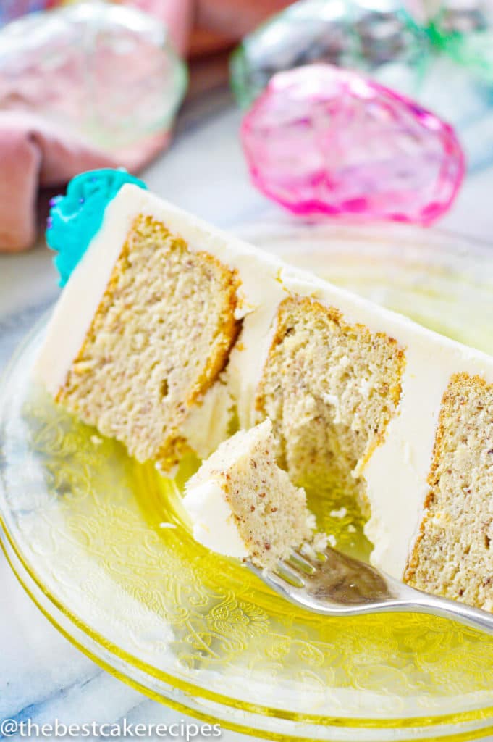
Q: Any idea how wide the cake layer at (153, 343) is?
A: 3.8 centimetres
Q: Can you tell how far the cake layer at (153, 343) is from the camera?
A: 38.3 centimetres
